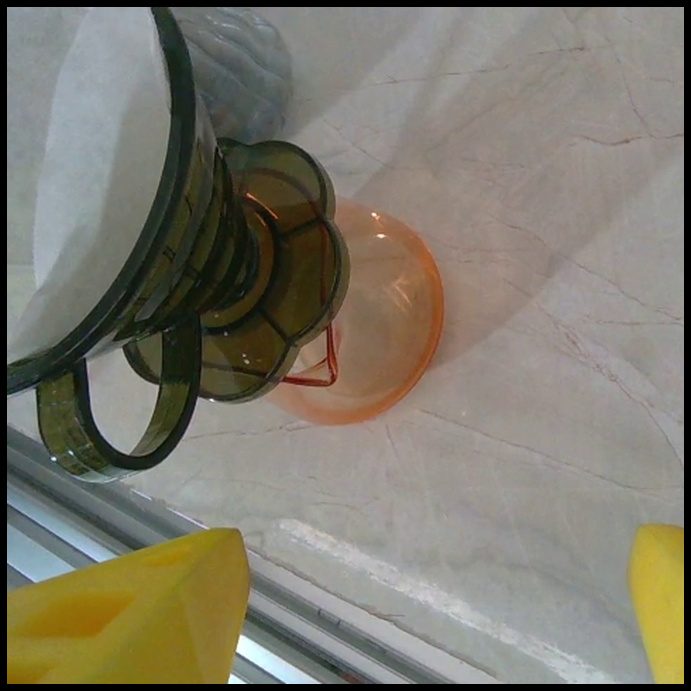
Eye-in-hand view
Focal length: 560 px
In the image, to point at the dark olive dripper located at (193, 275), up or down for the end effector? For pointing at the dark olive dripper located at (193, 275), the required shift in the wrist image is up.
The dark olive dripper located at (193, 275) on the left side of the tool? Yes.
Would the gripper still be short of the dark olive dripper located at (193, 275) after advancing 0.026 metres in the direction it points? Yes.
